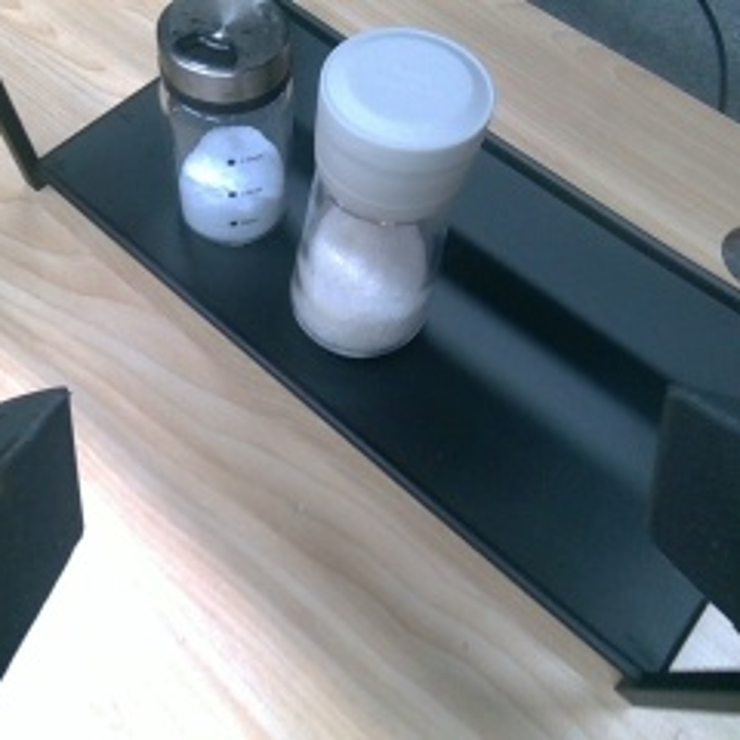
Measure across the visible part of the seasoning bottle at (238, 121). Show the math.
Actual size ≈ 5.5 cm
Endpoints: (171, 125), (291, 119)
Size in the image = √((291 − 171)² + (125 − 119)²) = 120 px
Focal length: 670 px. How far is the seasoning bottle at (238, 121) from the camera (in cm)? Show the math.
Distance = focal length × actual size / size in the image = 670 × 5.5 / 120 = 30.7 cm
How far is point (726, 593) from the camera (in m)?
0.082
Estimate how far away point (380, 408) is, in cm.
32.9
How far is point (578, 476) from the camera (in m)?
0.317
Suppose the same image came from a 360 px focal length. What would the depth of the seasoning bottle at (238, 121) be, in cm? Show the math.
Distance = focal length × actual size / size in the image = 360 × 5.5 / 120 = 16.5 cm
